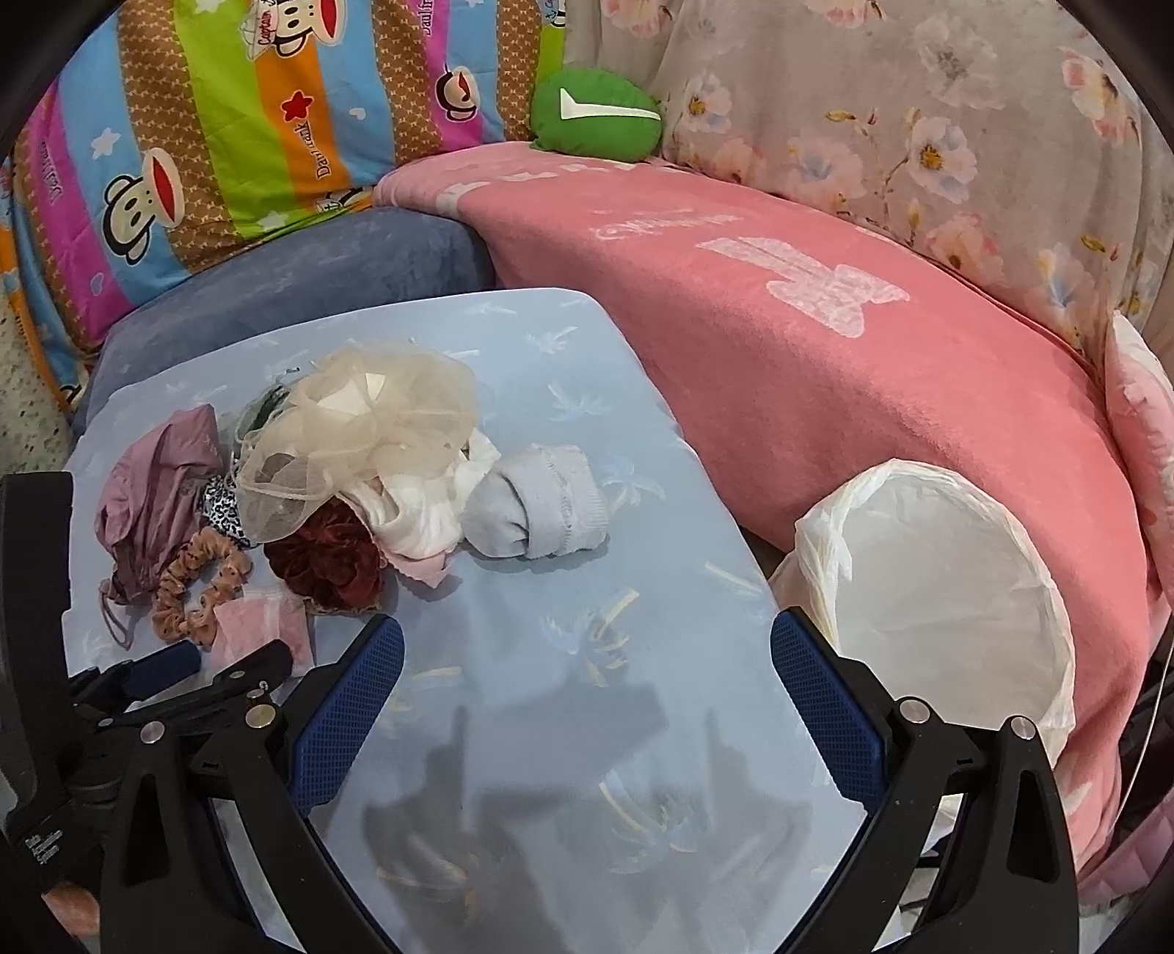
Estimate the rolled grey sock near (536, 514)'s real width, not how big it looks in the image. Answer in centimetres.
6.7 cm
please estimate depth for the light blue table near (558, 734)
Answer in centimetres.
16.8 cm
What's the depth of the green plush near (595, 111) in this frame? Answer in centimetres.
84.5 cm
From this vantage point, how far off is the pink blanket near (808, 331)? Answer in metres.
0.344 m
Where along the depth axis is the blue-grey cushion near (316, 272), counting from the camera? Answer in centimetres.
53.3 cm
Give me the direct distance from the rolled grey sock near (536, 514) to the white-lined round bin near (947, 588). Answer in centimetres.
35.6 cm
